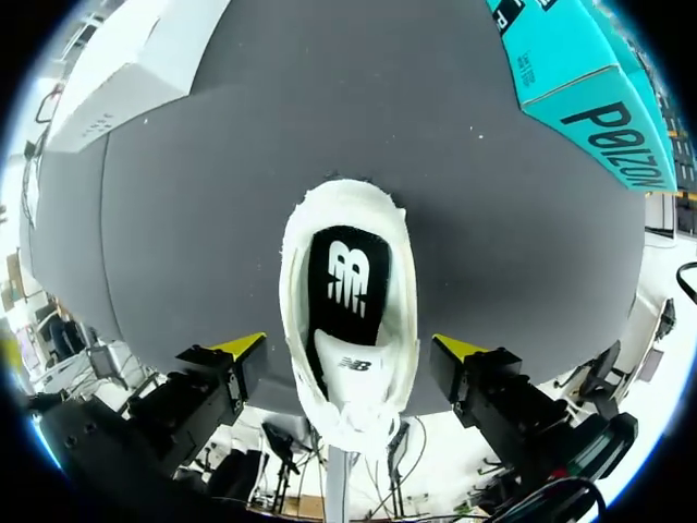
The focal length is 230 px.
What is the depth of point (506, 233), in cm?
20.3
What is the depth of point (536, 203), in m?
0.20
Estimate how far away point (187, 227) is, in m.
0.20
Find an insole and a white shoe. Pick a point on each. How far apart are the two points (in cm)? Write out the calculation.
Insole: pixel (350, 258), depth ≈ 15.8 cm
White shoe: pixel (346, 286), depth ≈ 16.4 cm
Difference across the image ≈ 2.0 cm
Depth difference = 16.4 - 15.8 = 0.6 cm
Straight-line distance = √(difference across the image² + depth difference²) = √(2.0² + 0.6²) = 2.1 cm
